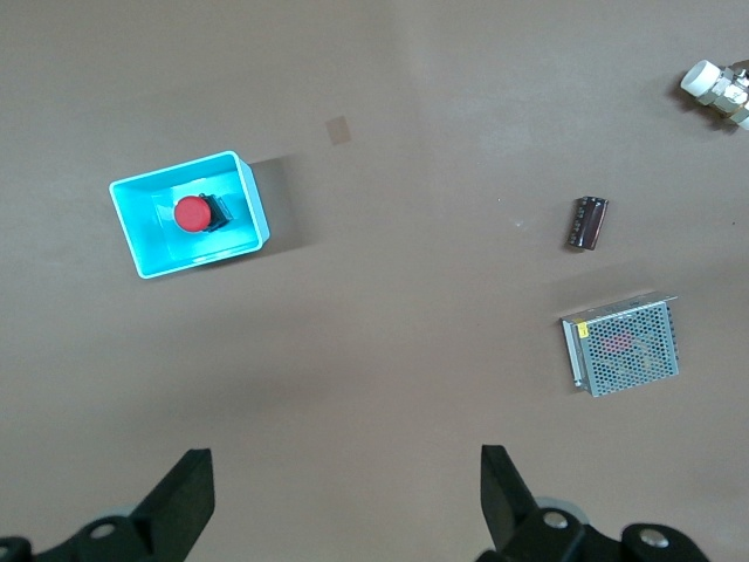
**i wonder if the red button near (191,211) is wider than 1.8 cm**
yes

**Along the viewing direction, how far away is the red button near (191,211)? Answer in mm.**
478 mm

